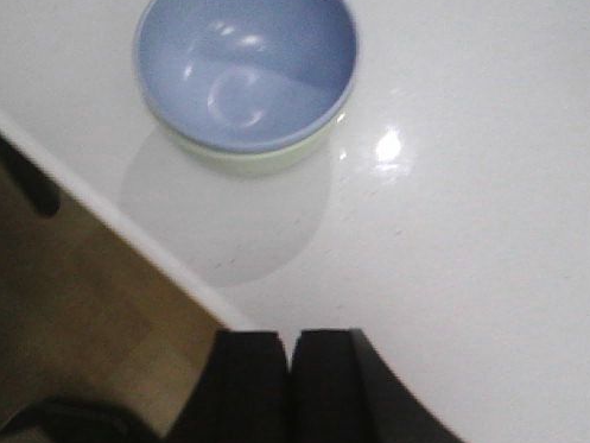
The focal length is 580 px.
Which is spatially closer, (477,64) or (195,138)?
(195,138)

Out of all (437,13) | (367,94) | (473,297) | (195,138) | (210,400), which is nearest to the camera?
(210,400)

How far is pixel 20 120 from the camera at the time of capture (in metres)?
0.411

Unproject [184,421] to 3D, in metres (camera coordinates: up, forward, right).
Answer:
(-0.029, 0.085, -0.016)

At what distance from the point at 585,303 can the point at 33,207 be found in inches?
43.98

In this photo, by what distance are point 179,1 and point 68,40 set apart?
0.124m

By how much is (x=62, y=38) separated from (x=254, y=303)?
0.259 m

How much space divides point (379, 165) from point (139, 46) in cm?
17.0

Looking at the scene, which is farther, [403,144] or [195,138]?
[403,144]

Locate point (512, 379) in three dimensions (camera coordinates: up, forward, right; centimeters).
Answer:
(-8.9, 33.6, 12.2)

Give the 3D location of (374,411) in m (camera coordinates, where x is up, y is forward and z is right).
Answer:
(-0.027, 0.086, 0.011)

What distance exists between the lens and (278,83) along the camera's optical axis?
0.401 metres

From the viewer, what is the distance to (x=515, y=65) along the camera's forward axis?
43.3cm

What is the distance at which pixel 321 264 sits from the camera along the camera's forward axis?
0.365 m

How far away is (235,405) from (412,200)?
31.1 cm

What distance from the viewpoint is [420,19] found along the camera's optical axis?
45.1 centimetres

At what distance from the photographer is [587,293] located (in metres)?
0.358

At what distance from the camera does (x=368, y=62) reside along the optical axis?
0.433 metres

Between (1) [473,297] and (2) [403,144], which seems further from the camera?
(2) [403,144]

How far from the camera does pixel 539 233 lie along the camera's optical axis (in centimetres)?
37.4

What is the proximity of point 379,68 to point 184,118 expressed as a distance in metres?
0.151

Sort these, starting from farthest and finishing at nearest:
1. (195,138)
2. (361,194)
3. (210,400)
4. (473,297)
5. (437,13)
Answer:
(437,13) > (361,194) > (473,297) > (195,138) > (210,400)

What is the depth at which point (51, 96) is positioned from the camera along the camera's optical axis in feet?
1.376
